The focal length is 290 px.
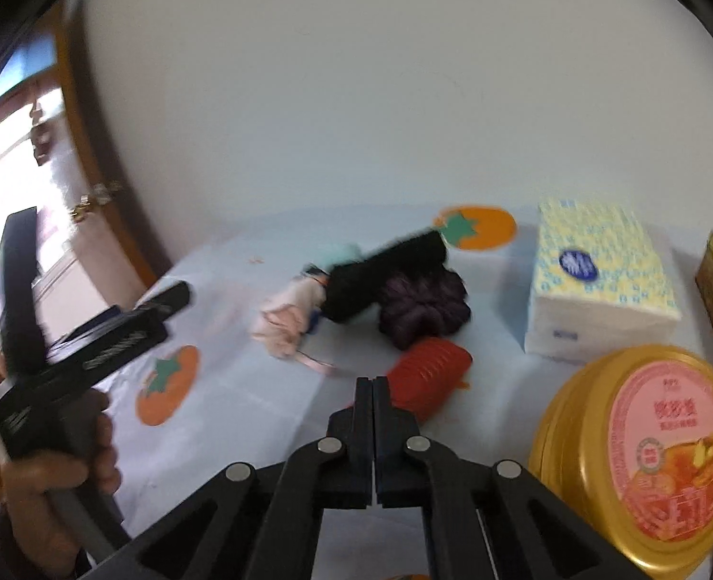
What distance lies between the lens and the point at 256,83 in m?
0.323

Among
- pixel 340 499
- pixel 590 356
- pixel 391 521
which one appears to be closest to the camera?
pixel 340 499

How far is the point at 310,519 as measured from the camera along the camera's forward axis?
46mm

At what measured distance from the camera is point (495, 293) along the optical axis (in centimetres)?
20.7

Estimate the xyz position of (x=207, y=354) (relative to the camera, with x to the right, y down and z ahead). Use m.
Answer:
(-0.134, 0.056, 0.237)

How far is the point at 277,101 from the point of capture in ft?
1.097

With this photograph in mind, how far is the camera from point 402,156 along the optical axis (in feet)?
1.067

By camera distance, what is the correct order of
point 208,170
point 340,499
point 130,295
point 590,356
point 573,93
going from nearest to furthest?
point 340,499, point 590,356, point 573,93, point 208,170, point 130,295

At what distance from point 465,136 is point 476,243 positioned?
4.78 inches

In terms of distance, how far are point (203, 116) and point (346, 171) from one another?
0.942 feet

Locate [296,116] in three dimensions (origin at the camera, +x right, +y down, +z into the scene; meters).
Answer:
(-0.081, -0.232, 0.342)

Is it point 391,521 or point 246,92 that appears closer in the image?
point 391,521

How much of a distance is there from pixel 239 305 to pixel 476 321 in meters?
0.223

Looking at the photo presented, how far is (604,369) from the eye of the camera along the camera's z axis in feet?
0.269

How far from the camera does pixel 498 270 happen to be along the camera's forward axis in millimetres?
227

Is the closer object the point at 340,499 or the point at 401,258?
the point at 340,499

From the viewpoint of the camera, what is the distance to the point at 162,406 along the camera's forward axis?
0.198m

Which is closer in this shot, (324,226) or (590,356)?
(590,356)

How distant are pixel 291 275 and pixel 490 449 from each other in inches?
9.71

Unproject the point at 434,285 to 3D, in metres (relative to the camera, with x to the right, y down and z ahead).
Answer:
(0.050, -0.003, 0.189)

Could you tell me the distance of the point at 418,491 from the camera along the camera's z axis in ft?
0.195

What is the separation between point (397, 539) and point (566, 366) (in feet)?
0.444

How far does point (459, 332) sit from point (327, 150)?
29.4cm
